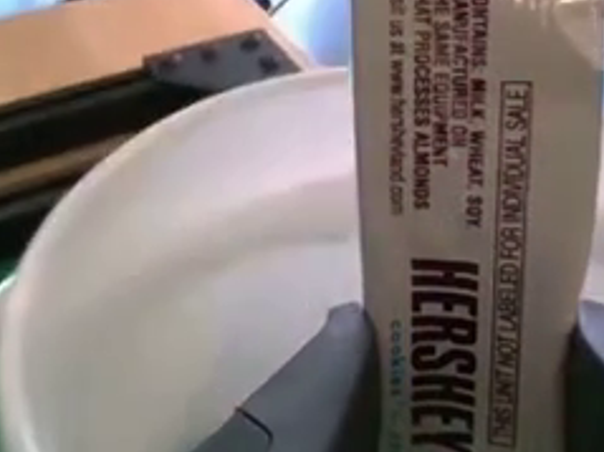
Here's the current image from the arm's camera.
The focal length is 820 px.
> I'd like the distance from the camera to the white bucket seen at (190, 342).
around 18.1 cm
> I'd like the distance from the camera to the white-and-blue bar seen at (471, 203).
around 9.5 cm
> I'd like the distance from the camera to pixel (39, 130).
around 34.8 cm
